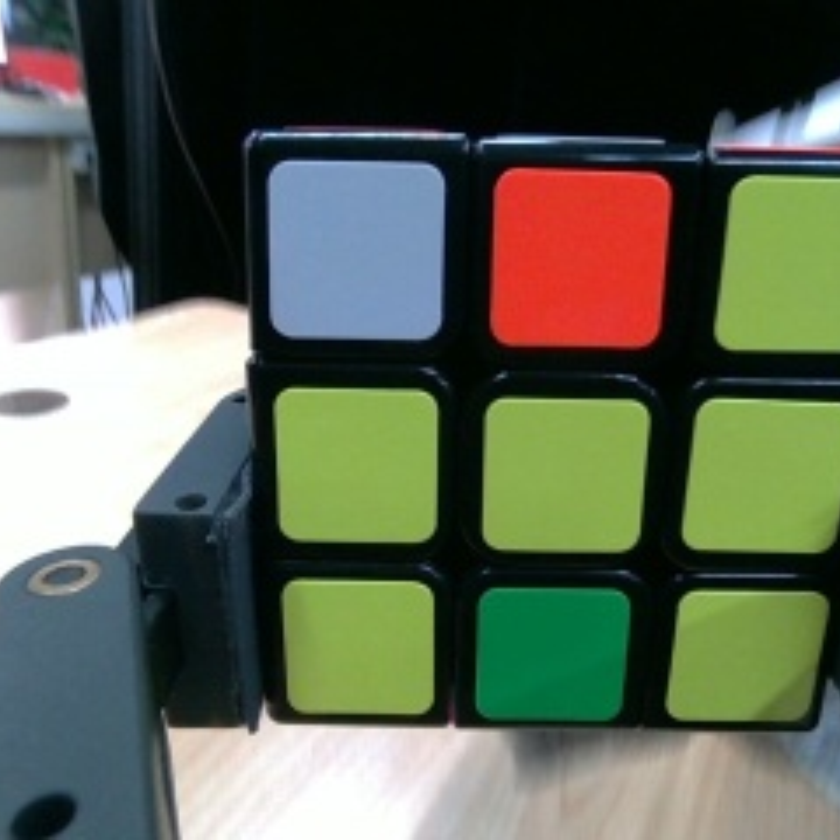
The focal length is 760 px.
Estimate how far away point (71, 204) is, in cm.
172.3
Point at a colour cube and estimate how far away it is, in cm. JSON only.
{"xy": [575, 316], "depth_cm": 7.5}
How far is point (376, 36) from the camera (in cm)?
129.2
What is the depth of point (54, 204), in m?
1.720
